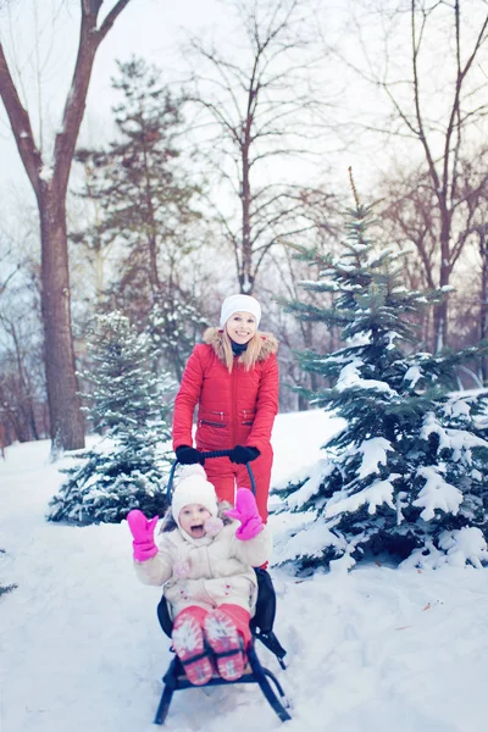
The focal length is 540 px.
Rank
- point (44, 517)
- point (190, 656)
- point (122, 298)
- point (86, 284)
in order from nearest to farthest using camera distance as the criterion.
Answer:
point (190, 656), point (44, 517), point (122, 298), point (86, 284)

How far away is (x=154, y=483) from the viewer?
6.18m

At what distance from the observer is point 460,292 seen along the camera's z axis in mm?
26234

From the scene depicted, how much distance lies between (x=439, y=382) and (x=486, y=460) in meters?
0.68

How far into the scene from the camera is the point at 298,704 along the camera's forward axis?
2.56 metres

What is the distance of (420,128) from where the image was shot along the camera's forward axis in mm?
13070

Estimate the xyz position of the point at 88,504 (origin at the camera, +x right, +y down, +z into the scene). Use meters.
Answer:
(-1.76, 1.57, 6.18)

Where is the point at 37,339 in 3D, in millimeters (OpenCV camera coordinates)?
(-11748, -1490, 30953)

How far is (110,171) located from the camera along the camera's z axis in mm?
18828

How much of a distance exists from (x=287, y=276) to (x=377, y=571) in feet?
88.4

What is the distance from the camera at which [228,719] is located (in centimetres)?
250

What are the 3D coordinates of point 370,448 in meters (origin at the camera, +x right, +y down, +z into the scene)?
(0.94, 0.61, 4.04)

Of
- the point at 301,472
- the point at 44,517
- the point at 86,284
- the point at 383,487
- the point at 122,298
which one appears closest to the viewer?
the point at 383,487

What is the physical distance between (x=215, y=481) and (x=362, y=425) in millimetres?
1376

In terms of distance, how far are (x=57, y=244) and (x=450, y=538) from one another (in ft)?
28.1

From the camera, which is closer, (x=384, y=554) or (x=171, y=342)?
(x=384, y=554)

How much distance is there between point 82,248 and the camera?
71.5 feet

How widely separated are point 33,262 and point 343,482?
24414 mm

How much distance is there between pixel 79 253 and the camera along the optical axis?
24750 millimetres

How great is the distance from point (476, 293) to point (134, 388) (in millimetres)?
20854

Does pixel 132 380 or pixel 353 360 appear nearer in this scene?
pixel 353 360

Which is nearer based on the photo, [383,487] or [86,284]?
[383,487]

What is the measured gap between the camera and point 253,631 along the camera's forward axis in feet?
9.04
